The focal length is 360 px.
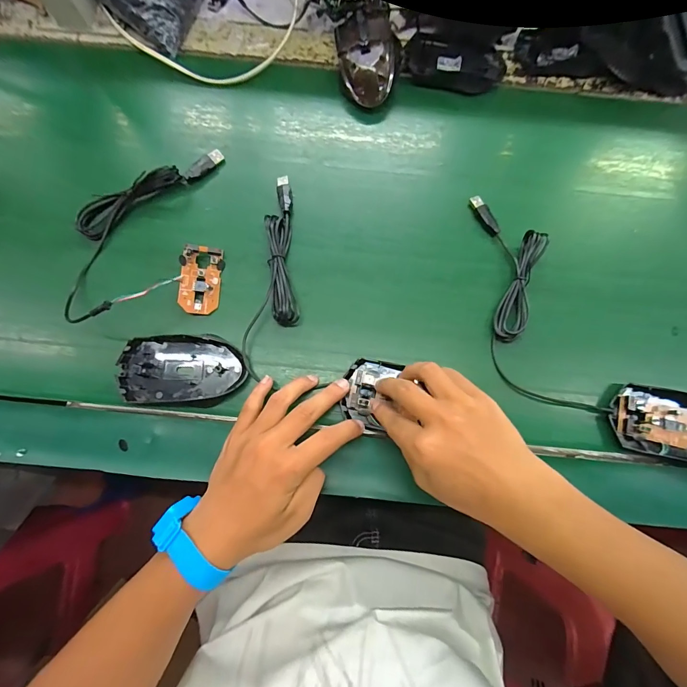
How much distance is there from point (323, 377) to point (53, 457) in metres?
0.247

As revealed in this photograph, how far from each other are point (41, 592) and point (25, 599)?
28 mm

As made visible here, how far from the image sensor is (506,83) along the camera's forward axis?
0.411 m

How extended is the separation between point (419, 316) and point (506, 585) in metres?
0.832

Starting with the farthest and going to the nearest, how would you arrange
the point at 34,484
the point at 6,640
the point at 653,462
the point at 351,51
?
the point at 6,640, the point at 34,484, the point at 351,51, the point at 653,462

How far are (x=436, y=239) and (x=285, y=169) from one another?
0.176 meters

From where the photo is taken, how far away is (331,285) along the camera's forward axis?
0.372 meters

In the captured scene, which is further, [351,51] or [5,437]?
[351,51]

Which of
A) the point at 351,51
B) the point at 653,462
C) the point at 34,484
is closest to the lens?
the point at 653,462

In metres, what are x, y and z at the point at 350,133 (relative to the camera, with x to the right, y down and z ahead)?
(0.008, -0.232, 0.397)

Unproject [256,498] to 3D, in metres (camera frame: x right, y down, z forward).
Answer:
(-0.064, 0.114, 0.263)

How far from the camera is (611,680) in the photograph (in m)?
0.490

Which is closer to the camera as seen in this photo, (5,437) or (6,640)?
(5,437)

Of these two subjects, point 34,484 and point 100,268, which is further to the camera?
point 34,484

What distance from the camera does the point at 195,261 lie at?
1.158 ft

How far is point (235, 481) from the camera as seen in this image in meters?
0.271

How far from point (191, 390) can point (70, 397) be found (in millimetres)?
110

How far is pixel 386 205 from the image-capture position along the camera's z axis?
0.382 metres

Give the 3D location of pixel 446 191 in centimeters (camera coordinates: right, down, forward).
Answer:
(11.0, -16.3, 38.2)

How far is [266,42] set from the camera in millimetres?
420

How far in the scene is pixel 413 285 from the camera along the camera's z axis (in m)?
0.375

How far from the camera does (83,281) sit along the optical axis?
13.99 inches

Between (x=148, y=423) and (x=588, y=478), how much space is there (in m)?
0.396
